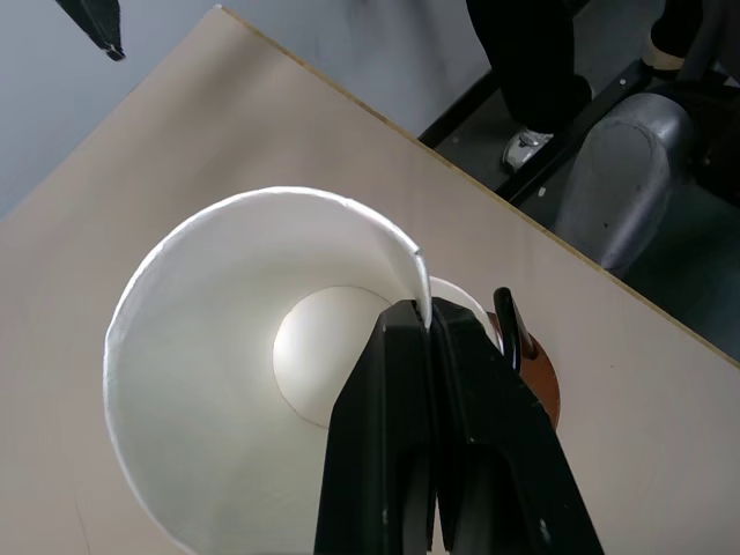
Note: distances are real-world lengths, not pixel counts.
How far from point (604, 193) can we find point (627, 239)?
5.2 cm

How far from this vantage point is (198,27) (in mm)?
533

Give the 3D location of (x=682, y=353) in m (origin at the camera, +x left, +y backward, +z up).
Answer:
(-0.167, -0.240, -0.039)

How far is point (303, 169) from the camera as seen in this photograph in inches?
15.43

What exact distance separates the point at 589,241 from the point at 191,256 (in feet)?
1.58

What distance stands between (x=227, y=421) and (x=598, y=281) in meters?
0.23

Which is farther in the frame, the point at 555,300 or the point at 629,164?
the point at 629,164

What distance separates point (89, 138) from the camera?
0.55 meters

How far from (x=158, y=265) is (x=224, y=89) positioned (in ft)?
1.45

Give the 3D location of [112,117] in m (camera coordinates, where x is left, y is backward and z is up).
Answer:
(0.309, -0.543, 0.196)

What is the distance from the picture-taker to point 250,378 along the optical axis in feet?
0.47

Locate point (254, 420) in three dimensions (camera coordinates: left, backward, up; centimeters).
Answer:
(3.4, -13.6, -4.2)

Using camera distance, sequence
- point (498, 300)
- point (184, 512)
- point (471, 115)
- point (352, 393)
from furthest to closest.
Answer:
point (471, 115), point (498, 300), point (184, 512), point (352, 393)

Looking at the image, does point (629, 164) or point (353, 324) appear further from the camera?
point (629, 164)

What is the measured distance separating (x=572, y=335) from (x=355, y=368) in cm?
22.7

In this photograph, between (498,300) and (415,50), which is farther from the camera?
(415,50)

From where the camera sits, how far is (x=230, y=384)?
13.4 cm

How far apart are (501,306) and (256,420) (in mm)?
83

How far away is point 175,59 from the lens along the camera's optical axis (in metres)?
0.53

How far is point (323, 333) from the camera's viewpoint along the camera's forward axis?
0.513ft

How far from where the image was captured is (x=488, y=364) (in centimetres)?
6.8

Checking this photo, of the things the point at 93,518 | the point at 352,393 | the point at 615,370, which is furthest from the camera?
the point at 93,518

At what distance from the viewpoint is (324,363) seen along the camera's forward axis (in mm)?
156
